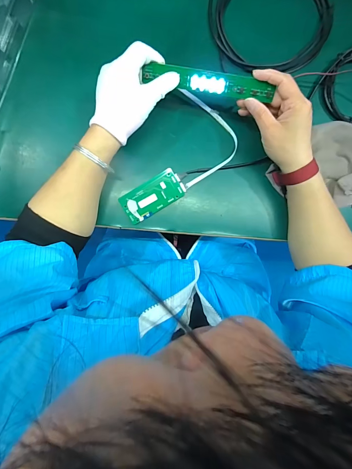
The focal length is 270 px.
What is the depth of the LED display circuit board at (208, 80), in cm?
36.4
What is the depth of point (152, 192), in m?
0.42
